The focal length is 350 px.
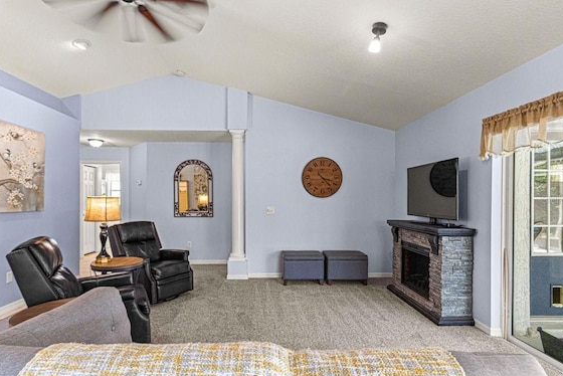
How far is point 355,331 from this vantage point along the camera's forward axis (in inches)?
128

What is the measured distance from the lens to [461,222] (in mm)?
3679

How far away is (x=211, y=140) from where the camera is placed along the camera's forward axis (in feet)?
20.6

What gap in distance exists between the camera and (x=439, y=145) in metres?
4.17

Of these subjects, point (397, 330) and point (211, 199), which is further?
point (211, 199)

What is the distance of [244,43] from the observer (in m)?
3.62

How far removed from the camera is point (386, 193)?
564 cm

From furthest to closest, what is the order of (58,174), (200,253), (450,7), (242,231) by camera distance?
(200,253), (242,231), (58,174), (450,7)

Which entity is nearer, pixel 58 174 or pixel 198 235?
pixel 58 174

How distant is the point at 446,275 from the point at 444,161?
1.18m

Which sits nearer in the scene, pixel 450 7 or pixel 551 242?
pixel 450 7

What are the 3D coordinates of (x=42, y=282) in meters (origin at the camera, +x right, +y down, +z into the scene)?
(-1.63, 0.64, 2.33)

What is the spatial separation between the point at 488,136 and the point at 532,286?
1.33 metres

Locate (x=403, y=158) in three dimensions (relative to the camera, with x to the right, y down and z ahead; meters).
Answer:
(1.80, -0.44, 5.30)

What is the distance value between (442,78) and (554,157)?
3.81 ft

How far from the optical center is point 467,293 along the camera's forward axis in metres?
3.47

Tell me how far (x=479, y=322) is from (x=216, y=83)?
4437mm

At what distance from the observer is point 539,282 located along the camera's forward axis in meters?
3.00

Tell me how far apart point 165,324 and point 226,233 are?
130 inches

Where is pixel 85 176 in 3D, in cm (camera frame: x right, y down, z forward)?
(-415, -24, 735)

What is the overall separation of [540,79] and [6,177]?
5.05 m

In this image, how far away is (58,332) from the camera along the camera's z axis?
1157 millimetres

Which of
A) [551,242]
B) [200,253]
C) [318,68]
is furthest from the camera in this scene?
[200,253]
